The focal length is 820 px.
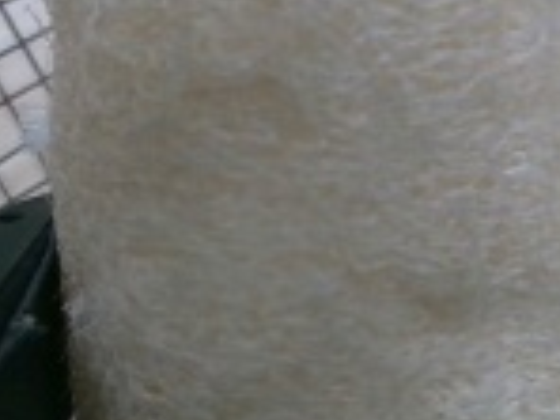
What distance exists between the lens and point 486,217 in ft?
0.221

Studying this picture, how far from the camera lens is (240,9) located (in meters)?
0.064

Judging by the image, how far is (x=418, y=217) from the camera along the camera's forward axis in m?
0.067

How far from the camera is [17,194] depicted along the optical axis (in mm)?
244

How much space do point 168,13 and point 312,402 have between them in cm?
3.4

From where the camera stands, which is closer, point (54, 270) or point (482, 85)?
point (482, 85)

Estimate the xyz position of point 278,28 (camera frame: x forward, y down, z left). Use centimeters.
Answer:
(6.4, -1.4, 0.0)

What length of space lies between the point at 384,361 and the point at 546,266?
16 mm

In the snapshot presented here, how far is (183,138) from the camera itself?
0.068 m

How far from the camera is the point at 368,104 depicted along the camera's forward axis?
0.213 ft

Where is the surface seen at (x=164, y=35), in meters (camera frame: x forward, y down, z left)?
(0.067, -0.014, 0.009)

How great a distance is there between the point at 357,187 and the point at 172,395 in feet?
0.081

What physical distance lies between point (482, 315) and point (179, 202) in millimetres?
27

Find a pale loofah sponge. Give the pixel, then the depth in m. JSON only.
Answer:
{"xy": [353, 251], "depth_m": 0.067}

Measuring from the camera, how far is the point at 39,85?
24.3cm

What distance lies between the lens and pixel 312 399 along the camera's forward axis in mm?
69
